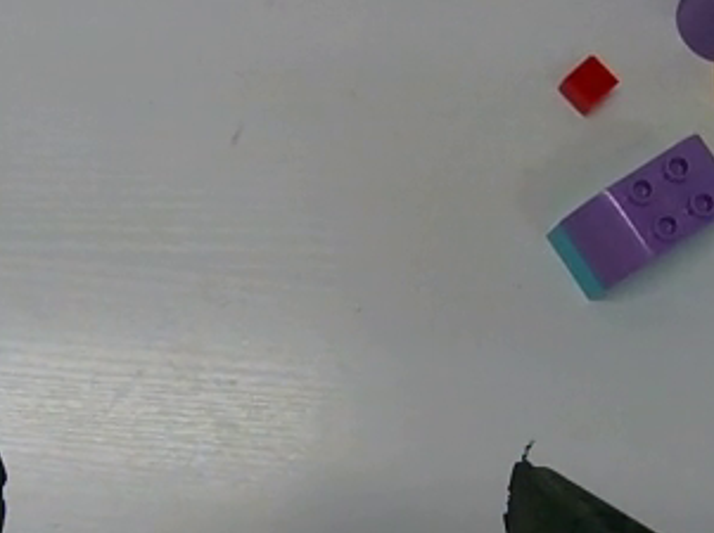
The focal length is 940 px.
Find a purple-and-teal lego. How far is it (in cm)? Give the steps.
Position in the image: (663, 202)
Opposite edges: (620, 181), (668, 251)
Span in the image = √((668 − 620)² + (251 − 181)²) = 85 px
True span ≈ 3.1 cm
Depth = focal length × true span ÷ span in the image = 940 × 3.1 ÷ 85 = 34.3 cm
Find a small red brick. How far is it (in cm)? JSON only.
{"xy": [589, 81], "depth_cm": 37.0}
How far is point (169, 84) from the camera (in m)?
0.381
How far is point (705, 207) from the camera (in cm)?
33.5
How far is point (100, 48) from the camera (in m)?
0.383
